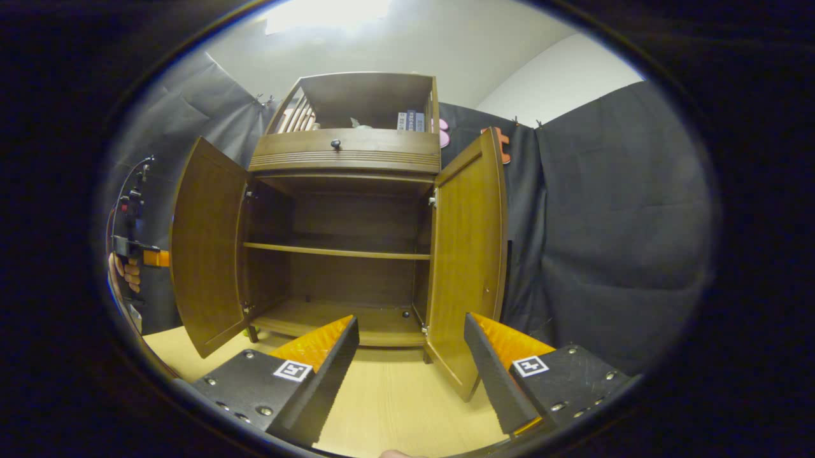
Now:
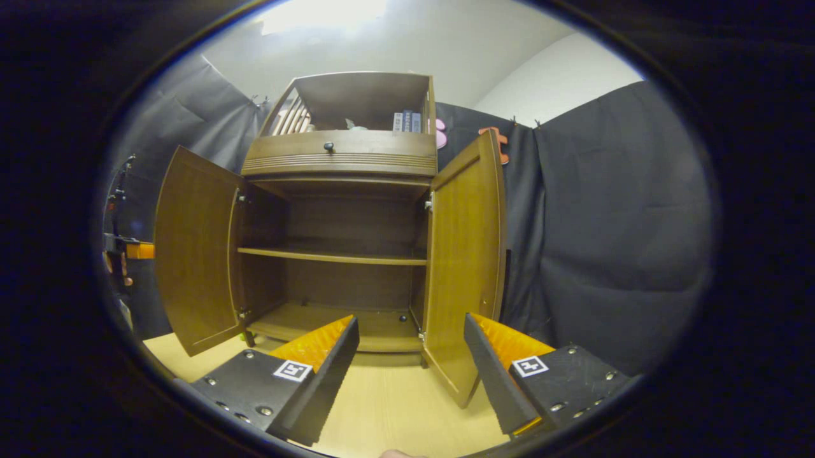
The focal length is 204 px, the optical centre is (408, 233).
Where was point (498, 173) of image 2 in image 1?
[499, 171]
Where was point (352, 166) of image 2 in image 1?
[358, 163]
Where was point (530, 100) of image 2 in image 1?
[531, 101]
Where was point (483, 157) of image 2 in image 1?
[485, 155]
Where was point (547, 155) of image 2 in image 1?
[549, 155]
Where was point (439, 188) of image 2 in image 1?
[442, 185]
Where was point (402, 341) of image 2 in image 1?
[405, 336]
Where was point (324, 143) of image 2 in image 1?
[331, 141]
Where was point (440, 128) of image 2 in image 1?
[443, 128]
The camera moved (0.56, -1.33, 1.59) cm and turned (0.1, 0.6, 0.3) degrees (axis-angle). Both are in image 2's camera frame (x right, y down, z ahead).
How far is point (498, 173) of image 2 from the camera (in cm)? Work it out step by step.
In image 1: (499, 171)
Lens distortion: too large to triangulate
Depth ≈ 23.7 cm
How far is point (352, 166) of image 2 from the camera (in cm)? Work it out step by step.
In image 1: (358, 163)
Lens distortion: too large to triangulate
Depth ≈ 48.1 cm
